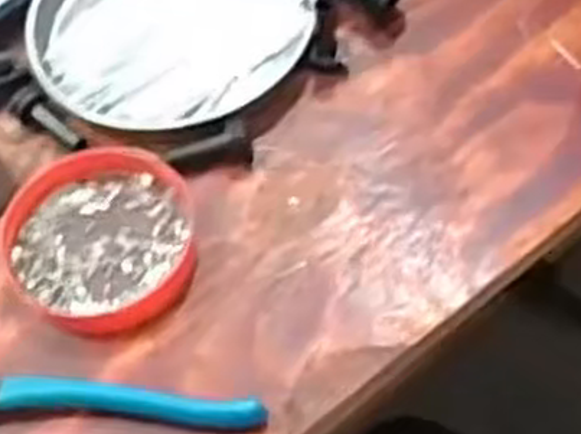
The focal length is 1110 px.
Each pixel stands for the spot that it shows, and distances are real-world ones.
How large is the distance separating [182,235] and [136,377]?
0.216 ft

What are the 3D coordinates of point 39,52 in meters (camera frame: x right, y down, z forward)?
(-0.121, -0.079, 0.533)

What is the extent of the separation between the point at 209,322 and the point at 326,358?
50 millimetres

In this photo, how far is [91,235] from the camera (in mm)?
476

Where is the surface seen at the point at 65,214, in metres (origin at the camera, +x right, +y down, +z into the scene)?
(-0.098, -0.001, 0.483)

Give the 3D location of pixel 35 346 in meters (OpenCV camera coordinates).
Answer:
(-0.105, 0.053, 0.456)

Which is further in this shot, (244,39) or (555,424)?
(555,424)

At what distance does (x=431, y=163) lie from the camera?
0.49 meters

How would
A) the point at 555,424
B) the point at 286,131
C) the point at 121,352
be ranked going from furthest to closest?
the point at 555,424
the point at 286,131
the point at 121,352

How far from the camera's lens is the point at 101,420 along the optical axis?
1.421 ft

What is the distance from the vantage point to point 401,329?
446mm

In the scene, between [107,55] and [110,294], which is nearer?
[110,294]

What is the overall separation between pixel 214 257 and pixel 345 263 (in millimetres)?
55

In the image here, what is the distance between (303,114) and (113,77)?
94 mm

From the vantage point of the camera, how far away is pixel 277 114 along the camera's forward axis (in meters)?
0.51

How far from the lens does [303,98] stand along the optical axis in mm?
512

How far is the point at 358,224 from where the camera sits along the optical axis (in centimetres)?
47.5

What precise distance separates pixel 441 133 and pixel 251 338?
0.433ft

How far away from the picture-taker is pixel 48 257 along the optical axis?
18.55 inches

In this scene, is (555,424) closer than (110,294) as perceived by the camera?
No

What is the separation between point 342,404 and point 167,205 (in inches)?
4.62

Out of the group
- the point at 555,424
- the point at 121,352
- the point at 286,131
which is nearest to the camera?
the point at 121,352

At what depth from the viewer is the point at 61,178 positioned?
49.3 centimetres
